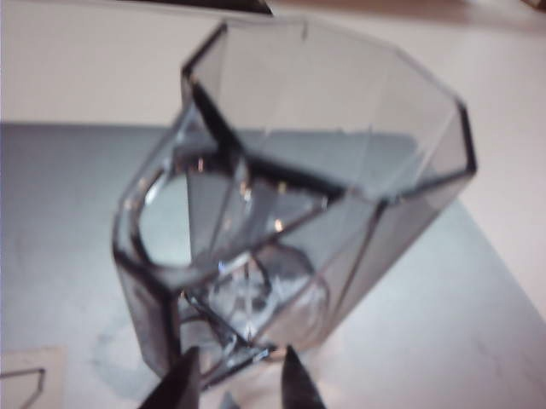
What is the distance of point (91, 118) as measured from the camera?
260 millimetres

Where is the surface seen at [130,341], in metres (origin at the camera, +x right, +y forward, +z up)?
(-0.057, 0.150, -0.052)

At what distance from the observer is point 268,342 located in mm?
161

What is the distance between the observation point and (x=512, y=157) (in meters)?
0.348

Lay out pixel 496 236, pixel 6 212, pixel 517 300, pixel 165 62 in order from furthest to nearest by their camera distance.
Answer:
pixel 165 62, pixel 496 236, pixel 517 300, pixel 6 212

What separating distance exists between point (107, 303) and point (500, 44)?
61.9 centimetres

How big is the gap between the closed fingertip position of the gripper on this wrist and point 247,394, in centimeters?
6.2

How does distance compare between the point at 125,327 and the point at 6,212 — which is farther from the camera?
the point at 6,212

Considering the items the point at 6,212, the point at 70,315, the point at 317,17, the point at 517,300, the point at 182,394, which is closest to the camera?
the point at 182,394

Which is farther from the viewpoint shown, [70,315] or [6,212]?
[6,212]

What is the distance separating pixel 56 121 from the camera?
0.251m

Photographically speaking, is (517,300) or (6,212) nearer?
(6,212)

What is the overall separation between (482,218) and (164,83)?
260mm

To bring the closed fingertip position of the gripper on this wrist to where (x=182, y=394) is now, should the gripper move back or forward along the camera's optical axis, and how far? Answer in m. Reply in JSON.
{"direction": "back", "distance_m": 0.017}

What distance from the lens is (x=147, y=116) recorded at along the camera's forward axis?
0.900 feet

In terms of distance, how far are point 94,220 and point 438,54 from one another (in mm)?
447

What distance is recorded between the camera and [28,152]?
201mm

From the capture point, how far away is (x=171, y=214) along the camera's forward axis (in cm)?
19.5

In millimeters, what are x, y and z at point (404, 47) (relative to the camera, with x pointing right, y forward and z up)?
(150, 469, 191)

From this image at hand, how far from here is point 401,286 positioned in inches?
7.77

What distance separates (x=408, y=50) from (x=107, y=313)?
1.449ft

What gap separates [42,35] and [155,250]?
0.249m

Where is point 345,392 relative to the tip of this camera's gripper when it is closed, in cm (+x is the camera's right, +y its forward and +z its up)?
(3.5, 6.1, -3.7)

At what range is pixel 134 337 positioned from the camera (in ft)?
0.495

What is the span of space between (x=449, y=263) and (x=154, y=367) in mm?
160

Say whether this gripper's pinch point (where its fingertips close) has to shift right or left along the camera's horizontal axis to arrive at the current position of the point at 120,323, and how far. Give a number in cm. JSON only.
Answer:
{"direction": "left", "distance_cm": 5.4}

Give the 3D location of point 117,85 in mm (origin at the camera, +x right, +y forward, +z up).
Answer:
(-122, 290, 90)
